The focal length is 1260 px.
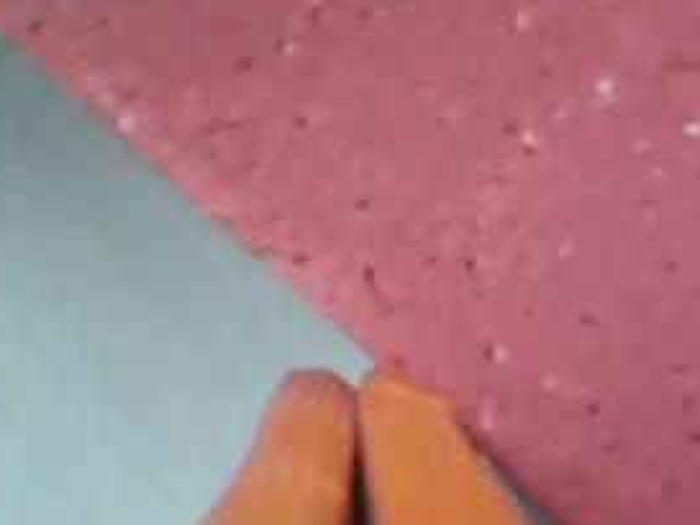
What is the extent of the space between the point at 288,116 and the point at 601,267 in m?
0.029

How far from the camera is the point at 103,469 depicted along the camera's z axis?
0.159m

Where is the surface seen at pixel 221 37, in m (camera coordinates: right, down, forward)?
(-0.011, -0.018, 0.103)

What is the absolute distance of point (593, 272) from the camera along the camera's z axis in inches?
4.17

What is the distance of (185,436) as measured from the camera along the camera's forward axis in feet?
0.518

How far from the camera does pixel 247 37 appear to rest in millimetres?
102

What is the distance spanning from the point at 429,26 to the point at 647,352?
0.109ft

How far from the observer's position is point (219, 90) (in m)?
0.104

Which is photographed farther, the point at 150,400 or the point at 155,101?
the point at 150,400

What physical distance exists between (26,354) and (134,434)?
0.016 metres

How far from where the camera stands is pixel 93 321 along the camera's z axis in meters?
0.156

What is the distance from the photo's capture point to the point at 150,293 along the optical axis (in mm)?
155

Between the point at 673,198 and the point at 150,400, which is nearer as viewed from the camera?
the point at 673,198

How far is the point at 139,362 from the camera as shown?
0.156m

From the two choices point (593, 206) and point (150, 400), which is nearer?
point (593, 206)

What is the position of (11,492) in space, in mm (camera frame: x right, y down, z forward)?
(-41, 28, 160)

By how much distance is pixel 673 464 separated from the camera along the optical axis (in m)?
0.110

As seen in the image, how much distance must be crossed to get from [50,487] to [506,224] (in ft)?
0.260

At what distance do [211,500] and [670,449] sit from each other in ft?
0.221

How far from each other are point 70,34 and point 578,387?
0.052 meters

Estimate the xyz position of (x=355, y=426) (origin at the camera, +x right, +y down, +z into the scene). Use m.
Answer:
(0.000, 0.013, 0.105)
